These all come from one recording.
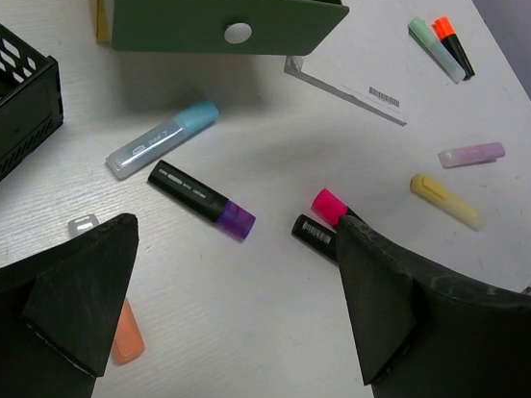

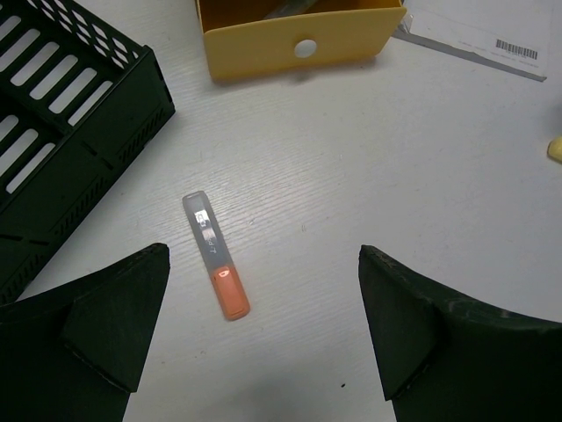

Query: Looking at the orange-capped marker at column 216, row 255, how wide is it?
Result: 23 mm
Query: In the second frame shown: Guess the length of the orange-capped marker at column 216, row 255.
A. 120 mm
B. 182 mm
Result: A. 120 mm
